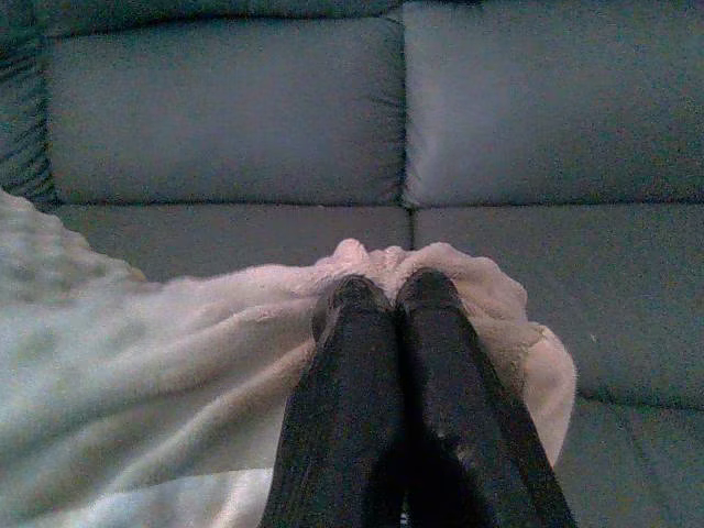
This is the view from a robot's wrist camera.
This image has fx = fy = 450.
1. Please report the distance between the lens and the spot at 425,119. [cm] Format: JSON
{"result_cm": 61.7}
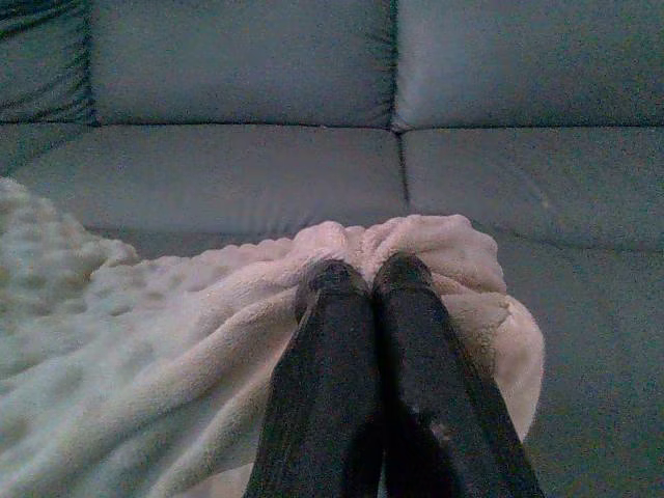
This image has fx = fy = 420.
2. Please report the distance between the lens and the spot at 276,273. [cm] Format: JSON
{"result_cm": 10.9}
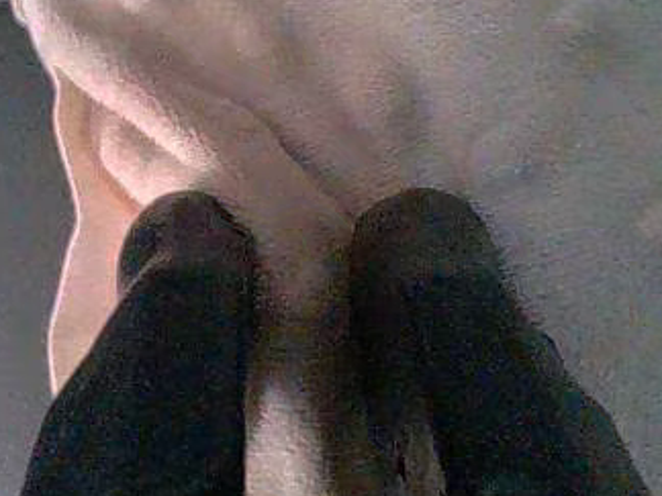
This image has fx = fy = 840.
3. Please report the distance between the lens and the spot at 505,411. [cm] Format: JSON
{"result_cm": 6.5}
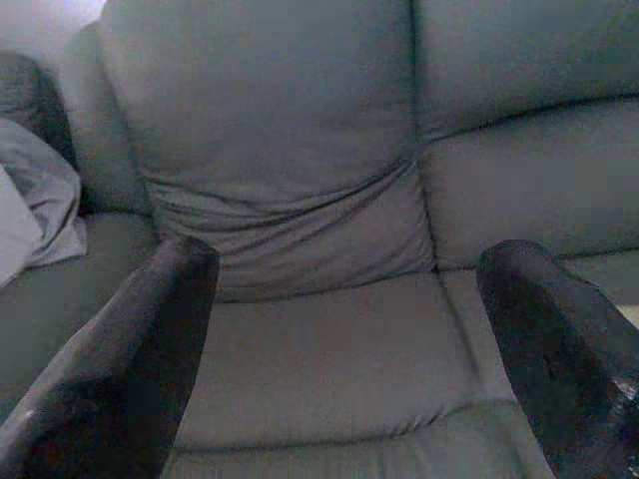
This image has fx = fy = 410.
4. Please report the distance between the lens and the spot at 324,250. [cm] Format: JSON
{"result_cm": 73.6}
